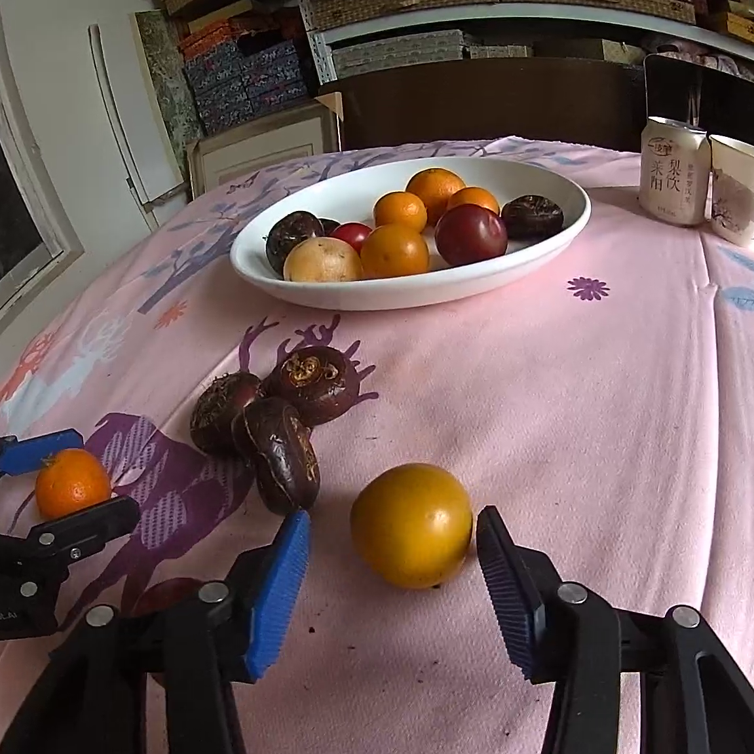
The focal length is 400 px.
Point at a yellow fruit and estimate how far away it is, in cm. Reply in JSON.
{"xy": [411, 525], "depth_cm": 10.0}
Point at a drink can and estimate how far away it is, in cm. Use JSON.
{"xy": [673, 171], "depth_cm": 22.0}
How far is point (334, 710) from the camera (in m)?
0.097
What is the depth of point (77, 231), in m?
0.905
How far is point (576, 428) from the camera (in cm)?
14.9
